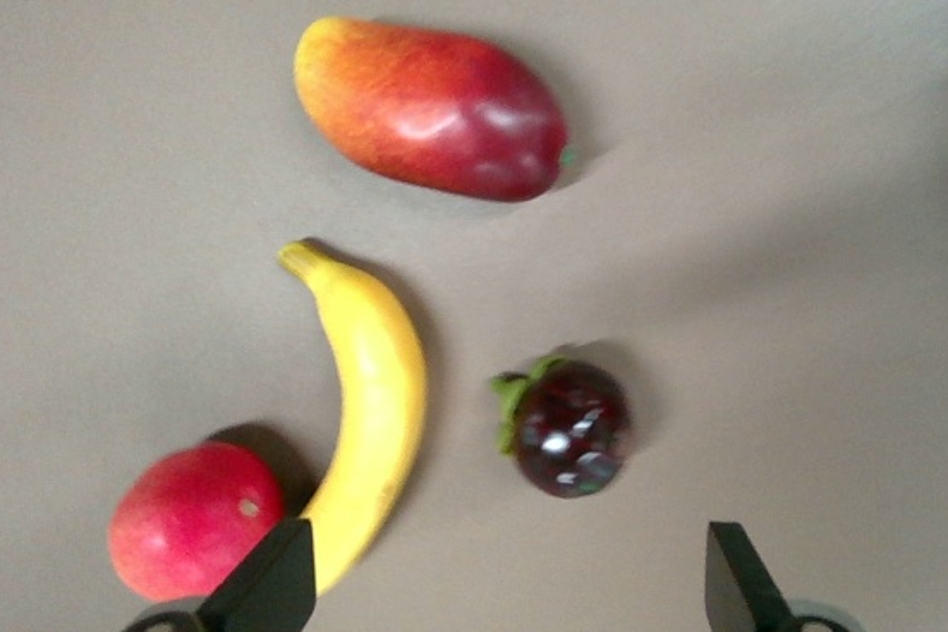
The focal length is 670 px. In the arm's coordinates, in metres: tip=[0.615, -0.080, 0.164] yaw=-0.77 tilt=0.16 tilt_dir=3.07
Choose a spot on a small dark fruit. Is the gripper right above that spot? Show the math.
Small dark fruit: pixel (564, 413)
Where the gripper would land: (565, 390)
Gap right in the picture ≈ 0.000 m
Gap up in the picture ≈ -0.008 m
Picture right, in the arm's axes = (cos(yaw), sin(yaw)) = (cos(-0.77), sin(-0.77)) = (0.718, -0.696)
Picture up, in the arm's axes = (-sin(yaw), cos(yaw)) = (0.696, 0.718)
Move = gap right * picture right + gap up * picture up = 0.000 * (0.718, -0.696) + (-0.008) * (0.696, 0.718) = (-0.006, -0.006) m
Goal = tip + move = (0.615, -0.080) + (-0.006, -0.006) = (0.609, -0.086) m
Distance to move = sqrt((-0.006)^2 + (-0.006)^2) = 0.008 m
Lined up (within 0.02 m)? 0.008 < 0.02, so yes
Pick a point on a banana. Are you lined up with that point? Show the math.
Banana: pixel (368, 327)
Where the gripper would land: (565, 390)
Gap right in the picture ≈ -0.092 m
Gap up in the picture ≈ 0.025 m
Picture right, in the arm's axes = (cos(yaw), sin(yaw)) = (cos(-0.77), sin(-0.77)) = (0.718, -0.696)
Picture up, in the arm's axes = (-sin(yaw), cos(yaw)) = (0.696, 0.718)
Move = gap right * picture right + gap up * picture up = -0.092 * (0.718, -0.696) + 0.025 * (0.696, 0.718) = (-0.049, 0.082) m
Goal = tip + move = (0.615, -0.080) + (-0.049, 0.082) = (0.566, 0.002) m
Distance to move = sqrt((-0.049)^2 + 0.082^2) = 0.096 m
Lined up (within 0.02 m)? 0.096 >= 0.02, so no
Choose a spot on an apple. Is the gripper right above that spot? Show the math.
Apple: pixel (205, 504)
Where the gripper would land: (565, 390)
Gap right in the picture ≈ -0.171 m
Gap up in the picture ≈ -0.055 m
Picture right, in the arm's axes = (cos(yaw), sin(yaw)) = (cos(-0.77), sin(-0.77)) = (0.718, -0.696)
Picture up, in the arm's axes = (-sin(yaw), cos(yaw)) = (0.696, 0.718)
Move = gap right * picture right + gap up * picture up = -0.171 * (0.718, -0.696) + (-0.055) * (0.696, 0.718) = (-0.161, 0.080) m
Goal = tip + move = (0.615, -0.080) + (-0.161, 0.080) = (0.454, 0.000) m
Distance to move = sqrt((-0.161)^2 + 0.080^2) = 0.180 m
Lined up (within 0.02 m)? 0.180 >= 0.02, so no
